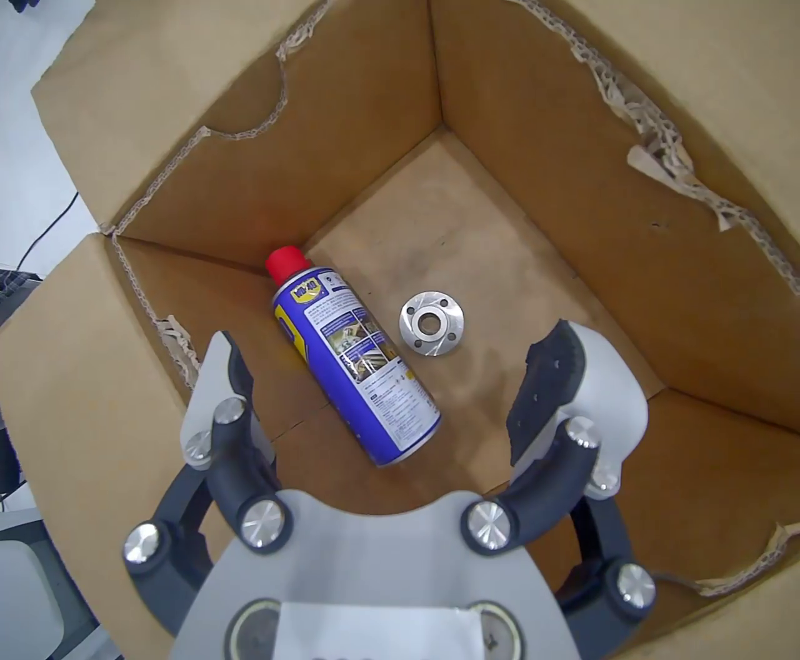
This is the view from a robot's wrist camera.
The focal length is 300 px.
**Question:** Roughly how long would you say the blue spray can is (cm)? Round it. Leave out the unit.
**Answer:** 19

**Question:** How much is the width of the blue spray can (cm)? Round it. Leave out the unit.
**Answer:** 6

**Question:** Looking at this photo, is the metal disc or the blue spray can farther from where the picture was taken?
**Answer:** metal disc

